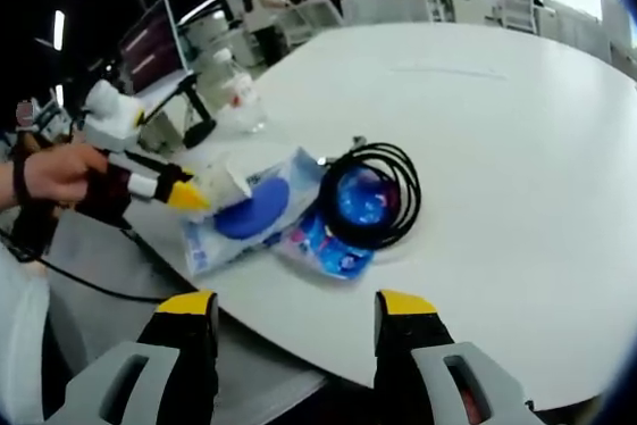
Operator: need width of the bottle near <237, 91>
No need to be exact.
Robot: ~64 mm.
